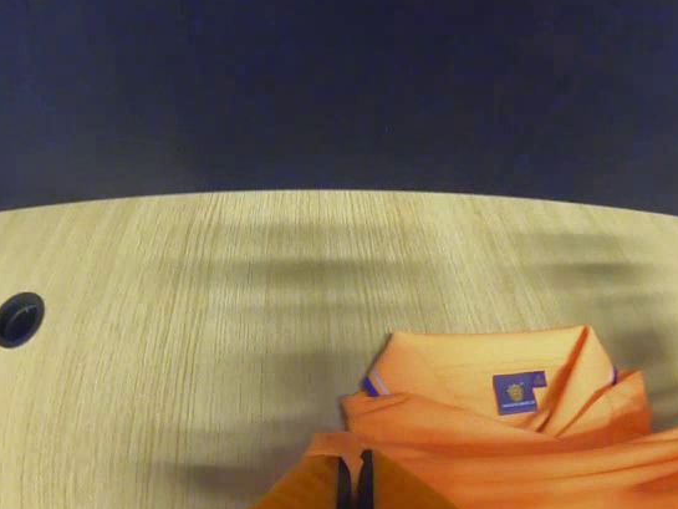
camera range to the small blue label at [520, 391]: 230 mm
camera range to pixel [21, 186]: 309 mm
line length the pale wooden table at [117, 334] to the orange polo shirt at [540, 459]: 297 mm
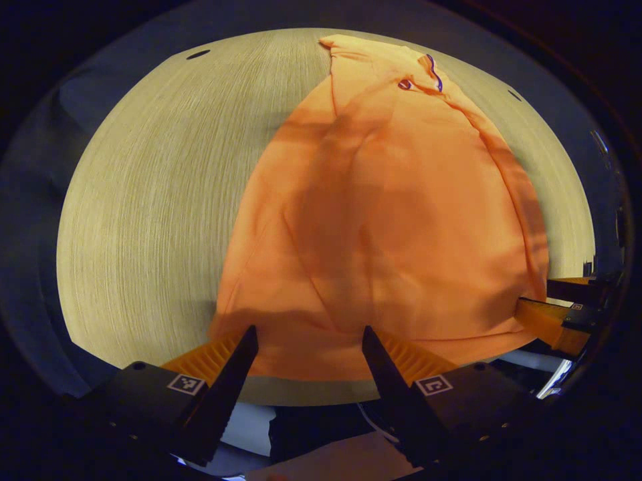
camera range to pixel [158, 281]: 142 mm
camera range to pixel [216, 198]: 155 mm
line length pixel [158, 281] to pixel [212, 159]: 130 mm
